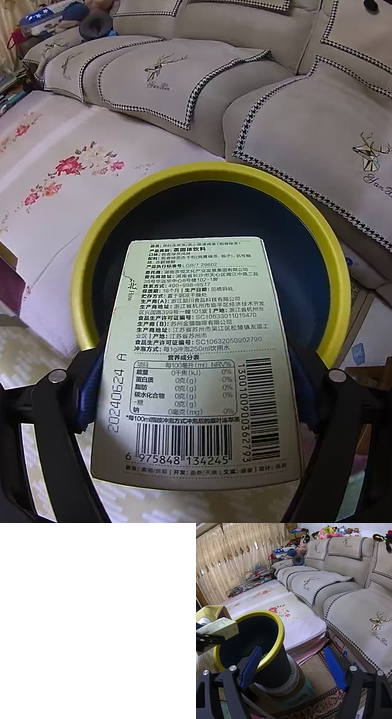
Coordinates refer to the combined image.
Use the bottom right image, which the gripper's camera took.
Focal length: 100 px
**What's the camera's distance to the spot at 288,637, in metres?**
0.848m

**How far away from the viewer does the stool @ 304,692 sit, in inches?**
17.9in

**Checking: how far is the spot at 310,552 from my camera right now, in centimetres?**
154.3cm

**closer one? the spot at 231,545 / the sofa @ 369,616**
The sofa @ 369,616

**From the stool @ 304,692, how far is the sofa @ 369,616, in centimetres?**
56.1cm

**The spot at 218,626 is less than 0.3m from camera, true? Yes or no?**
Yes

